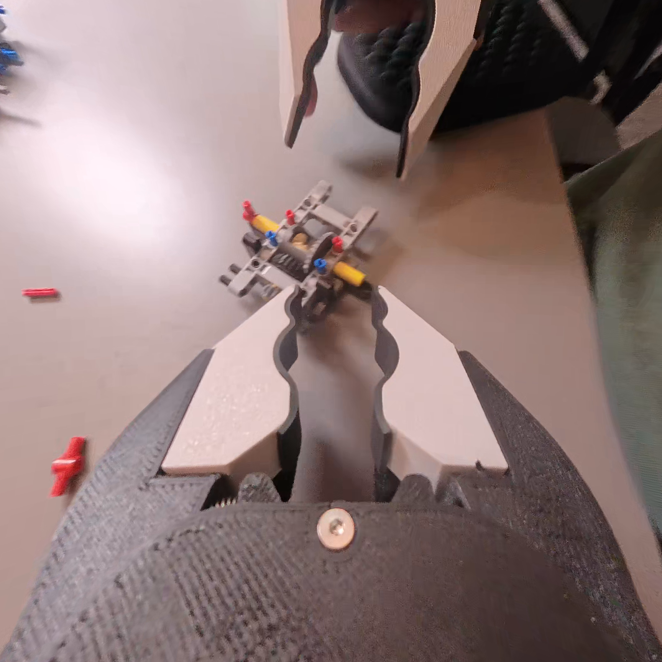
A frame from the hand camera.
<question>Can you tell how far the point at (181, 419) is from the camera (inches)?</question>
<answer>2.9 inches</answer>
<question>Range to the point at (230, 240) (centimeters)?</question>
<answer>19.0 centimeters</answer>
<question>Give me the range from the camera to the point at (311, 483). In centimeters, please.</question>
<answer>14.9 centimeters</answer>
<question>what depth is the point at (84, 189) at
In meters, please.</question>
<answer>0.200 meters</answer>
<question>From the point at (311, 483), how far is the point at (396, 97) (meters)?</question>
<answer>0.251 meters</answer>
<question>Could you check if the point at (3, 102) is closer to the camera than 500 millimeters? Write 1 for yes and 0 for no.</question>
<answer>1</answer>
